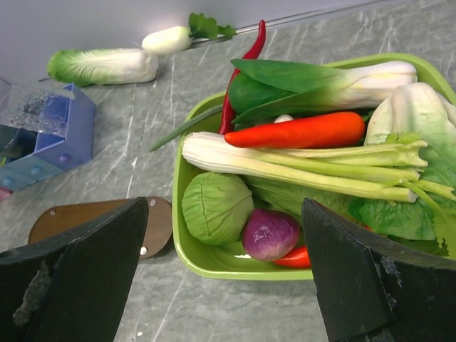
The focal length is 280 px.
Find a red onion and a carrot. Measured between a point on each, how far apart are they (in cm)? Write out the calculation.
Red onion: at (271, 231), depth ~ 32.8 cm
Carrot: at (340, 128), depth ~ 34.0 cm
Gap across the image ~ 15.0 cm
Depth gap = 34.0 - 32.8 = 1.2 cm
Total distance = sqrt(gap across the image**2 + depth gap**2) = sqrt(15.0**2 + 1.2**2) = 15.0 cm
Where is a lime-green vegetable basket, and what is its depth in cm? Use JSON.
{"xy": [226, 261], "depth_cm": 38.8}
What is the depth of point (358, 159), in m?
0.300
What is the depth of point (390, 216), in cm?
27.9
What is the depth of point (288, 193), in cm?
36.8
